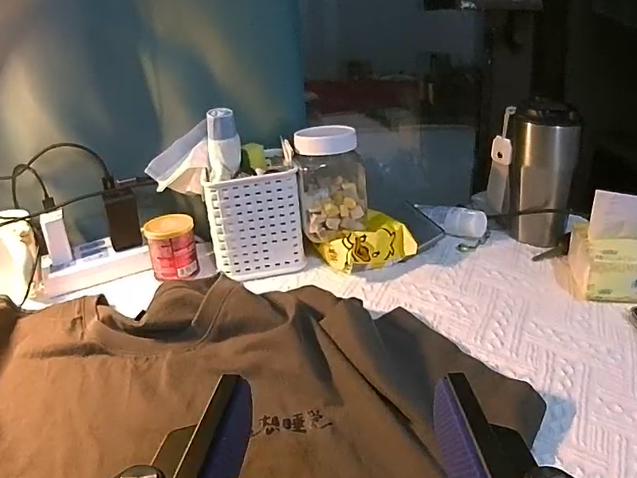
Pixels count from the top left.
Query: Does the white basket at column 253, row 215 measure less than 5 centimetres from side to side? Return a boolean.
Result: False
Query: Estimate how far from the lens the jar at column 332, row 175 is. I need it in cm. Roughly is fine.
Result: Roughly 49 centimetres.
Query: Give the depth of the white basket at column 253, row 215 relative to the camera. I need it in cm. Roughly is fine.
Result: Roughly 49 centimetres.
Query: Given the red can at column 173, row 247 and the tissue box at column 607, row 269, return the one closer to the camera.
Result: The tissue box.
